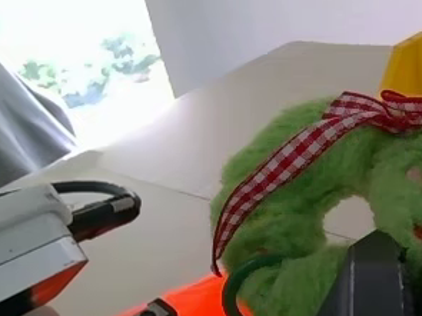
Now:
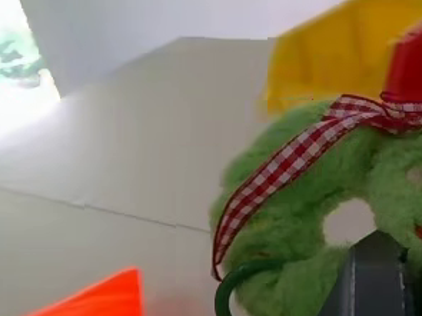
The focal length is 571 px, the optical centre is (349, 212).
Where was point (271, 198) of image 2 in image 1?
moved
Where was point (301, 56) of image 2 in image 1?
[414, 65]
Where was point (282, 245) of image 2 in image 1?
moved
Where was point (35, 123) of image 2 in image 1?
[158, 119]
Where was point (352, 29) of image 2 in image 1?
out of view
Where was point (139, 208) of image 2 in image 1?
hidden
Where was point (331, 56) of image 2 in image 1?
out of view
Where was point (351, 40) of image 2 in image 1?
out of view
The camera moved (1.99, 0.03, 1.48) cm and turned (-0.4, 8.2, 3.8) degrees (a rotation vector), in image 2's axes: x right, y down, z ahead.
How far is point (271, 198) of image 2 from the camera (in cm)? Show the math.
Match in image 1: it moved, so can't triangulate
Estimated depth ≈ 11.6 cm
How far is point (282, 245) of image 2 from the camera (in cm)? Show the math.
Match in image 1: it moved, so can't triangulate
Estimated depth ≈ 11.5 cm
